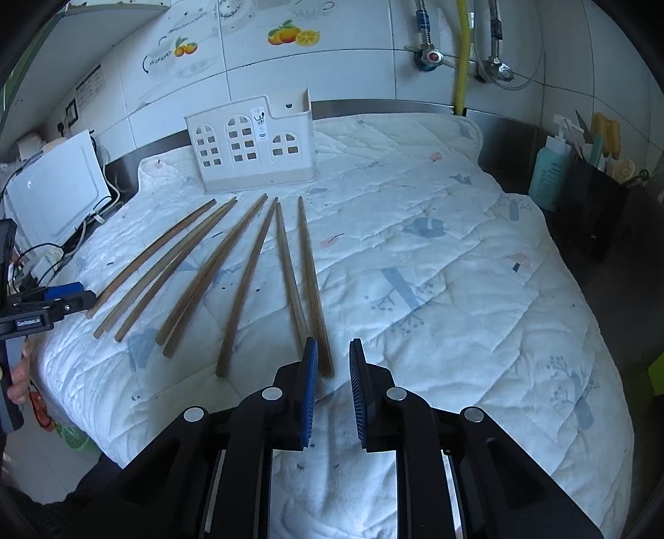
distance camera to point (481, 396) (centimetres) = 12
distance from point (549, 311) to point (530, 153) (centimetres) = 43
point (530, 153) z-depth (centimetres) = 36
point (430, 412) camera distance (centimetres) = 6
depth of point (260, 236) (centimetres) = 25
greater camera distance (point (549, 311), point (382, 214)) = point (382, 214)
